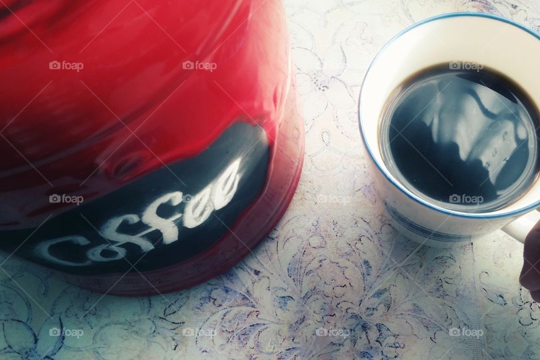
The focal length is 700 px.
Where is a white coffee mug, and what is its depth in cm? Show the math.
Pixel: (514, 65)
Opposite edges: (456, 13), (502, 229)
Apparent size = √((502 − 456)² + (229 − 13)²) = 221 px
True size ≈ 8.5 cm
Depth = focal length × true size ÷ apparent size = 700 × 8.5 ÷ 221 = 26.9 cm
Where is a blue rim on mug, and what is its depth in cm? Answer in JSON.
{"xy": [482, 214], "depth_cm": 24.8}
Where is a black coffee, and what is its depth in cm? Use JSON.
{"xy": [463, 137], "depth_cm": 29.2}
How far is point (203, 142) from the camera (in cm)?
22.9
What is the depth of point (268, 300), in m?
0.321
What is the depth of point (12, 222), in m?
0.230
